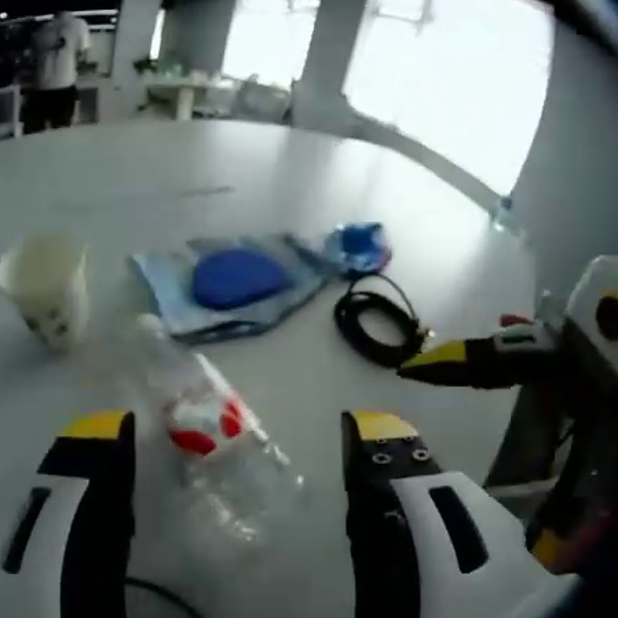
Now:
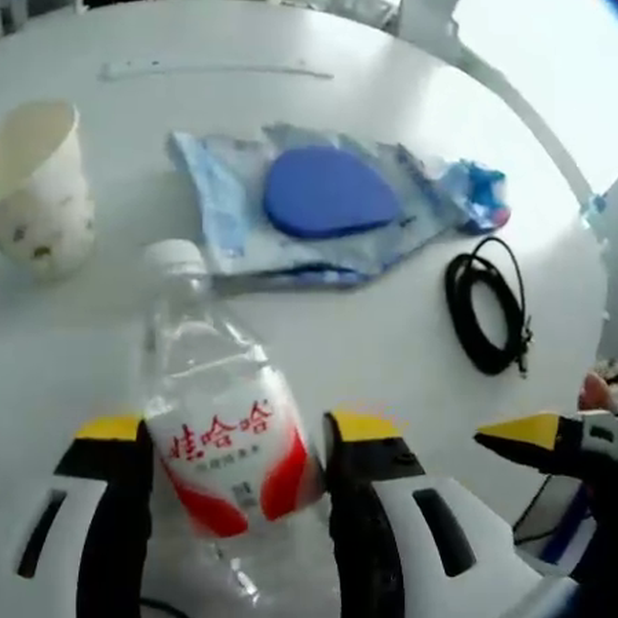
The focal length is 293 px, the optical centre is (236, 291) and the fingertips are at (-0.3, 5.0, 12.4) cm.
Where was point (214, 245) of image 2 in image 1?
[166, 318]
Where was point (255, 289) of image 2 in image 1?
[196, 343]
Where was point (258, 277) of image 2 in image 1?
[196, 334]
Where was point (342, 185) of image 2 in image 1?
[243, 271]
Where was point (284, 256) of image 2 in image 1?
[210, 320]
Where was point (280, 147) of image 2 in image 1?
[200, 254]
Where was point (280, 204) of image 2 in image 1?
[203, 290]
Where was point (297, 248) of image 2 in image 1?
[218, 315]
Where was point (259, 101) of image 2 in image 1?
[181, 219]
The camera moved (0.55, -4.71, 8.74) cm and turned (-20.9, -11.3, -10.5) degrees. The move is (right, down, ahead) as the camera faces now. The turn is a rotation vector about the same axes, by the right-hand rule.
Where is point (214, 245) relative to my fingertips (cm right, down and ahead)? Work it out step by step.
Same point in image 1: (166, 318)
Lens distortion: small
Corrected for the turn = (166, 318) rotated by (20.9, 11.3, 10.5) degrees = (230, 202)
Shift in y = 202 - 245 = -43 px
Pixels from centre = 202 - 291 = -89 px
Depth = (focal length × move down - pixels from centre × move ahead) / shift = (293 × (-4.71) - (-89) × 8.74) / (-43) = (-1380.03 - (-777.86)) / (-43) = -602.17 / (-43) = 14.0 cm
Right of the camera = (x - centre x) × depth / focal length = (214 - 236) × 14.0 / 293 = -1.1 cm
Down from the camera = (y - centre y) × depth / focal length = (245 - 291) × 14.0 / 293 = -2.2 cm
Offset = (right, down, depth) - fingertips = (-1.1, -2.2, 14.0) - (-0.3, 5.0, 12.4) = (-0.8, -7.2, 1.6) cm
Between the fingers? no
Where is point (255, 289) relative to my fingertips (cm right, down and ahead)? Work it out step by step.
Same point in image 1: (196, 343)
Lens distortion: small
Corrected for the turn = (196, 343) rotated by (20.9, 11.3, 10.5) degrees = (255, 232)
Shift in y = 232 - 289 = -57 px
Pixels from centre = 232 - 291 = -59 px
Depth = (focal length × move down - pixels from centre × move ahead) / shift = (293 × (-4.71) - (-59) × 8.74) / (-57) = (-1380.03 - (-515.66)) / (-57) = -864.37 / (-57) = 15.2 cm
Right of the camera = (x - centre x) × depth / focal length = (255 - 236) × 15.2 / 293 = 1.0 cm
Down from the camera = (y - centre y) × depth / focal length = (289 - 291) × 15.2 / 293 = -0.1 cm
Offset = (right, down, depth) - fingertips = (1.0, -0.1, 15.2) - (-0.3, 5.0, 12.4) = (1.3, -5.1, 2.8) cm
Between the fingers? no
